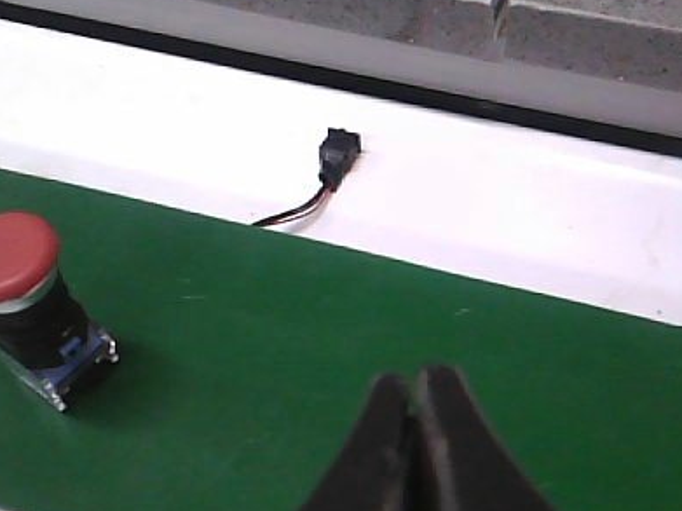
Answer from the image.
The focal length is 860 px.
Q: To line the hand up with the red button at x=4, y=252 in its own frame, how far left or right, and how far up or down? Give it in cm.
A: Move 13.2cm left and 3.9cm down.
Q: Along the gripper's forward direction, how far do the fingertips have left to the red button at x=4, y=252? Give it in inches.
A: 6.0in from the fingertips.
